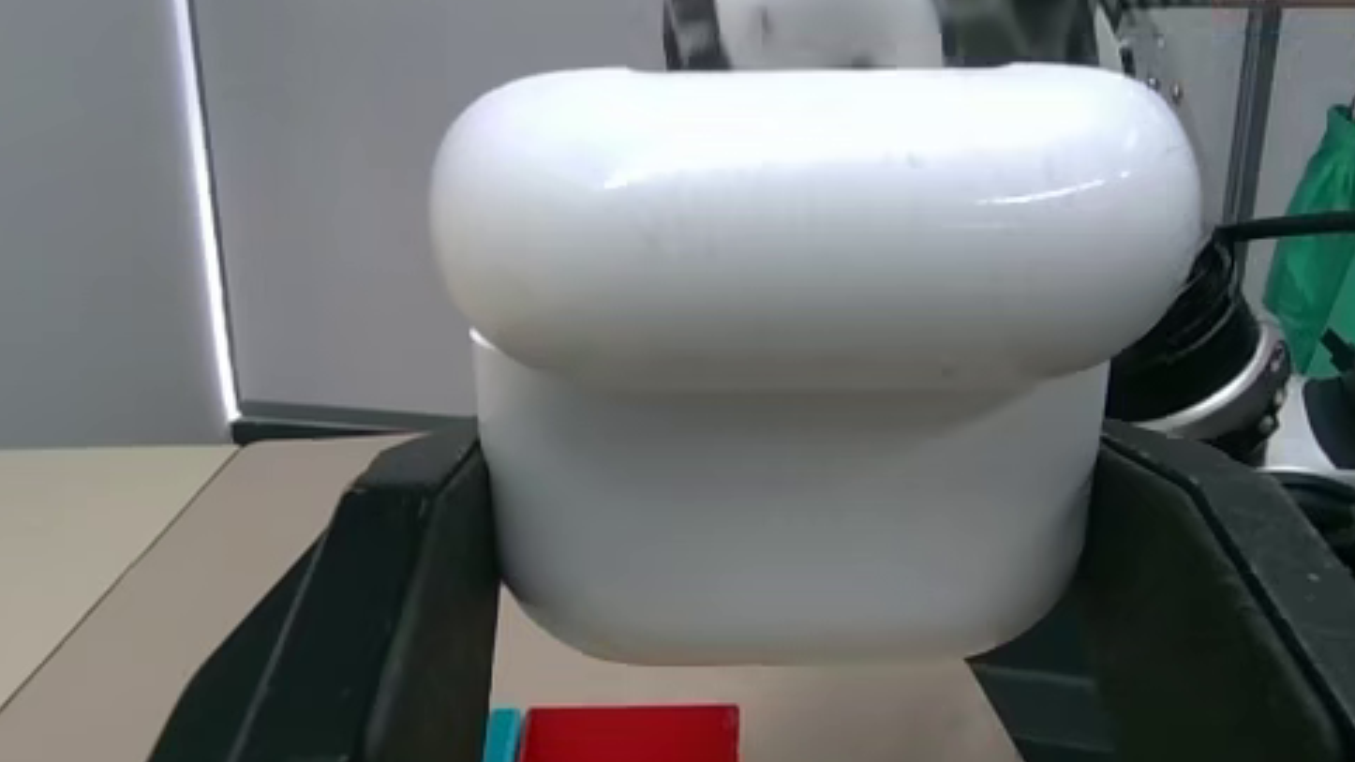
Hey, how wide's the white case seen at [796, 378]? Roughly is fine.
approx. 5 centimeters

